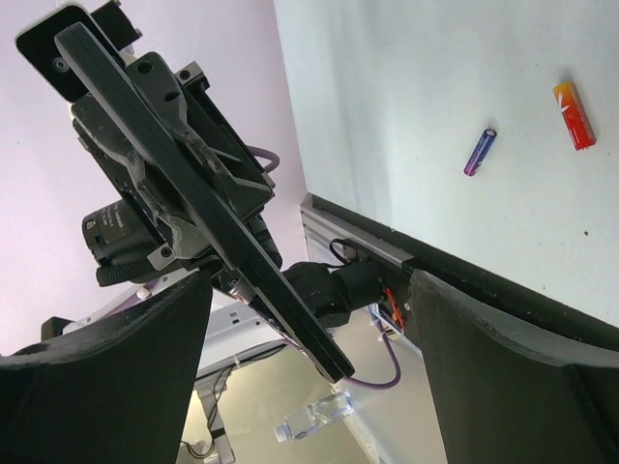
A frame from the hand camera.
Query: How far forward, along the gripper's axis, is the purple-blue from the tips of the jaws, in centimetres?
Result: 16.4
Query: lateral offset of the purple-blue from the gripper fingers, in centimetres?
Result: right: 13.7
